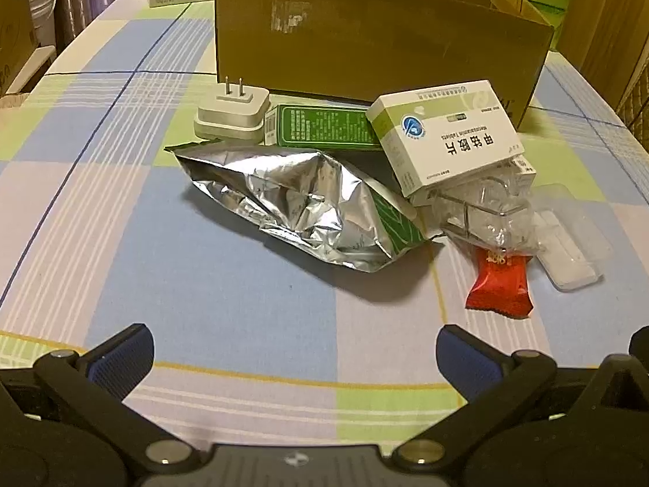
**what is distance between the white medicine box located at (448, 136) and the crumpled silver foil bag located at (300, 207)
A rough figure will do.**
~121 mm.

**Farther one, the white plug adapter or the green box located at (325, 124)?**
The white plug adapter.

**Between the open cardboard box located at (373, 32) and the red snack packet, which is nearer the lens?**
The red snack packet.

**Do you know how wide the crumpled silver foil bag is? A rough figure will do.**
~64 mm.

